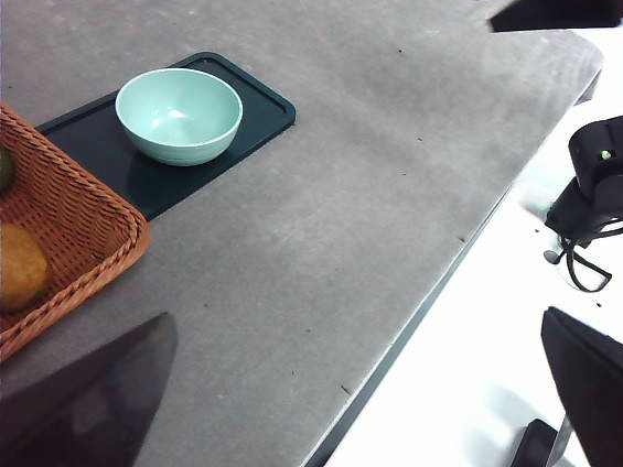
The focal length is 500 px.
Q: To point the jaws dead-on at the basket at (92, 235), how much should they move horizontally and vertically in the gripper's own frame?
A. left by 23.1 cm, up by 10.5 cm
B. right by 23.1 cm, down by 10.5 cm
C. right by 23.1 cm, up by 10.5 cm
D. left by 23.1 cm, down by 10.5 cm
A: D.
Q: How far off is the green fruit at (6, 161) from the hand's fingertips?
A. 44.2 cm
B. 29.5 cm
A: A.
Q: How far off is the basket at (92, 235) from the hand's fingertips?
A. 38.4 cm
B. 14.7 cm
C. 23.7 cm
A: A.
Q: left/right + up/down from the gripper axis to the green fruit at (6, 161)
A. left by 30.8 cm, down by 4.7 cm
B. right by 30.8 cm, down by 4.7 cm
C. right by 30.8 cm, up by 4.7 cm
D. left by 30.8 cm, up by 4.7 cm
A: A.
